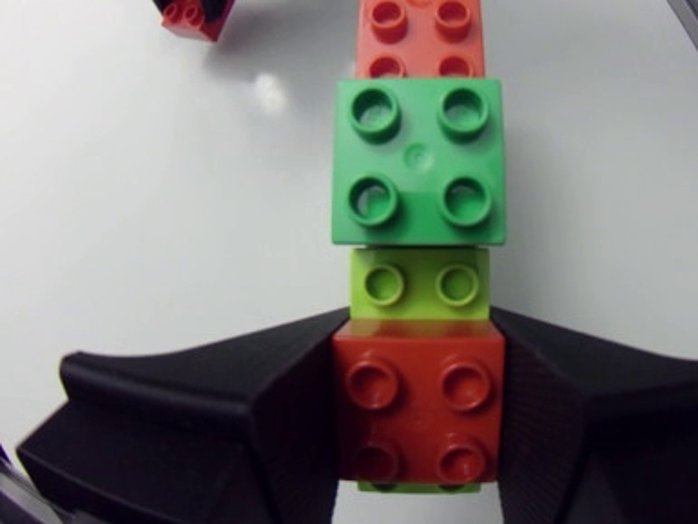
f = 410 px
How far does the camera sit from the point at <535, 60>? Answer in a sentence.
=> The camera's distance to the point at <535, 60> comes out to 177mm.
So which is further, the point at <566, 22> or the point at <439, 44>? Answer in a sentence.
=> Comparing how far the point at <566, 22> and the point at <439, 44> are from the camera, the farther is the point at <566, 22>.
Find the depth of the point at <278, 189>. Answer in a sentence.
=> The distance between the lens and the point at <278, 189> is 209mm.
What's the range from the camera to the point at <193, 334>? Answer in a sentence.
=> The point at <193, 334> has a depth from the camera of 222mm.
